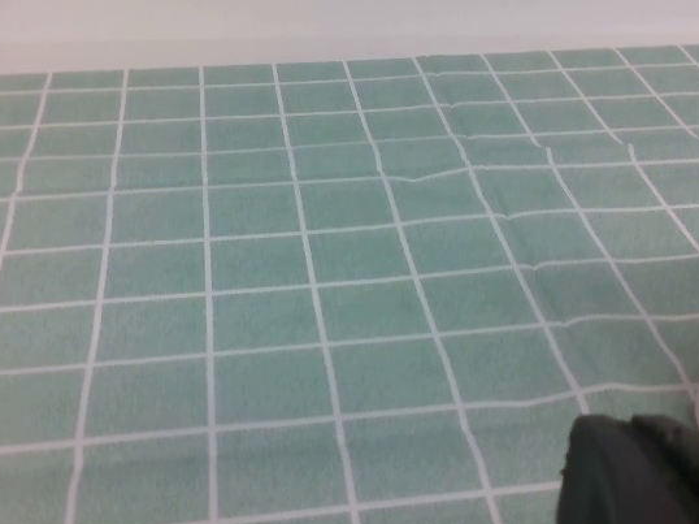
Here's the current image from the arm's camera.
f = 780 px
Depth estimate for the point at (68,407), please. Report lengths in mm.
294 mm
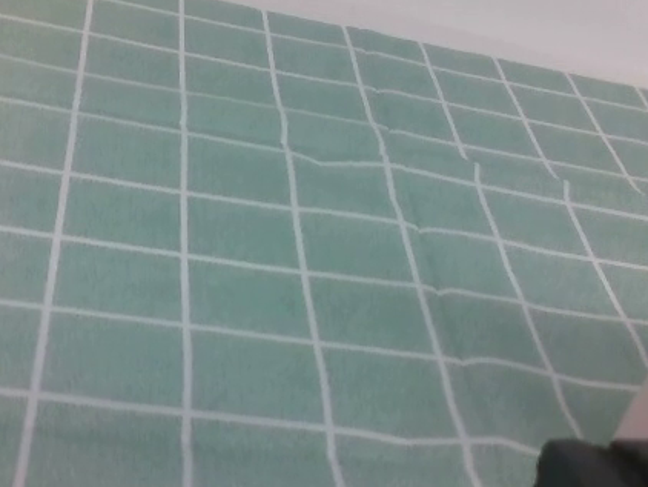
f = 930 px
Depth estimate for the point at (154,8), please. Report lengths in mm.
507 mm
